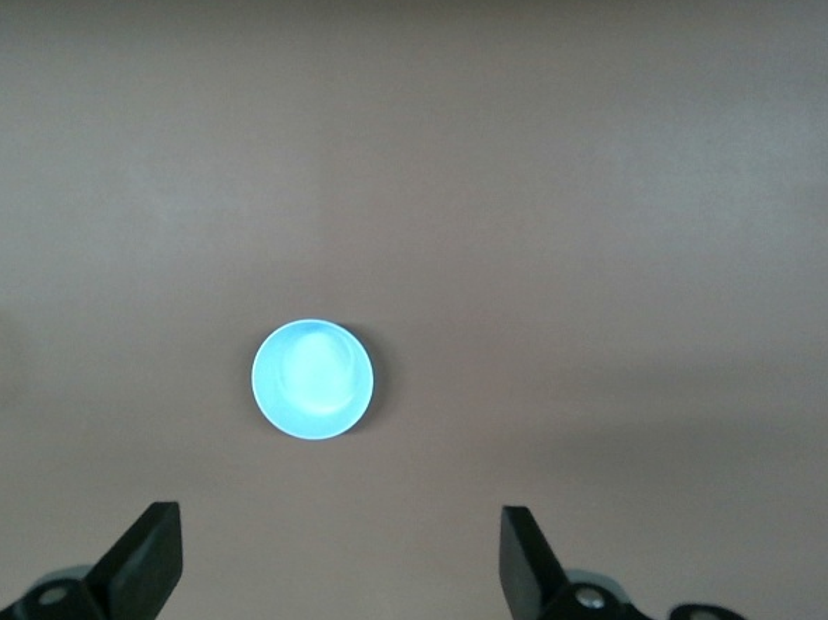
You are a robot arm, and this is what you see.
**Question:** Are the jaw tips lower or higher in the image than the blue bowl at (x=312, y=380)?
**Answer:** lower

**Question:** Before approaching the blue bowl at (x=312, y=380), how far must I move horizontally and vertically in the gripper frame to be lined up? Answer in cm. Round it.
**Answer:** 6 left, 5 down

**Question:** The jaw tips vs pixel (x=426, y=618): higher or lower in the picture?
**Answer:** higher

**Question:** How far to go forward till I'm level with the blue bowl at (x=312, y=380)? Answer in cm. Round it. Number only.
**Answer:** 41

